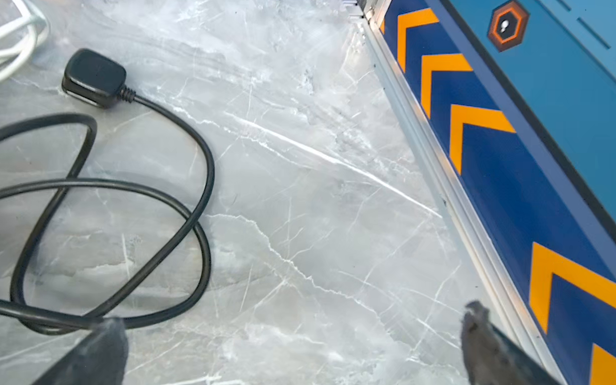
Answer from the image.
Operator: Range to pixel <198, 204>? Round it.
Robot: I'd estimate 11 inches.
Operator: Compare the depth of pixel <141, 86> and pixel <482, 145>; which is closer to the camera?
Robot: Closer: pixel <141, 86>
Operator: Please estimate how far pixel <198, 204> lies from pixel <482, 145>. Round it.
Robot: I'd say 12 inches.
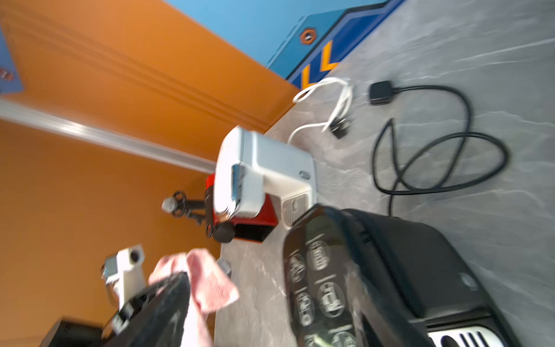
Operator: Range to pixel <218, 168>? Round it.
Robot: I'd estimate 18 inches.
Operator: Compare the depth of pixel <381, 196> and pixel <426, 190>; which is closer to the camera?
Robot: Closer: pixel <426, 190>
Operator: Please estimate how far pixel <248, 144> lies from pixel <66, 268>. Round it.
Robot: I'd say 29 inches.
